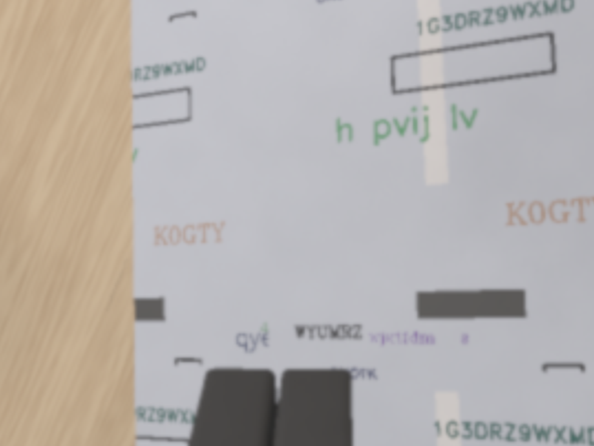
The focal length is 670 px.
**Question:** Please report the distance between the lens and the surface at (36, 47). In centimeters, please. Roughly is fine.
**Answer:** about 23 cm

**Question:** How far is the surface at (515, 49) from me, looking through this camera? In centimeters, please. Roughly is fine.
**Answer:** about 16 cm

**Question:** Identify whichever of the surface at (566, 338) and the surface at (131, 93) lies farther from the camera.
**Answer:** the surface at (131, 93)

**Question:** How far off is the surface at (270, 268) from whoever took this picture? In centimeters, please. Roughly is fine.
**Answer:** about 19 cm

